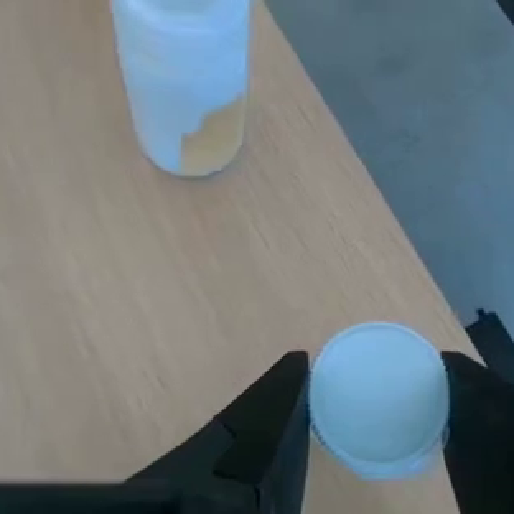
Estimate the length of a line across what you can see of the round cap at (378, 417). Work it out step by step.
True size ≈ 2.8 cm
Opposite edges: (378, 323), (378, 480)
Apparent size = 480 − 323 = 157 px
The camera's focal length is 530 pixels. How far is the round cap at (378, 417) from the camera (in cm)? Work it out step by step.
Depth = focal length × true size ÷ apparent size = 530 × 2.8 ÷ 157 = 9.5 cm
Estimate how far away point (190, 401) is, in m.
0.148
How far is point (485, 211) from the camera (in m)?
1.357
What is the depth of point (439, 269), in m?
1.278
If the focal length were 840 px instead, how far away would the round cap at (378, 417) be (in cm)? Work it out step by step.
Depth = focal length × true size ÷ apparent size = 840 × 2.8 ÷ 157 = 15.0 cm
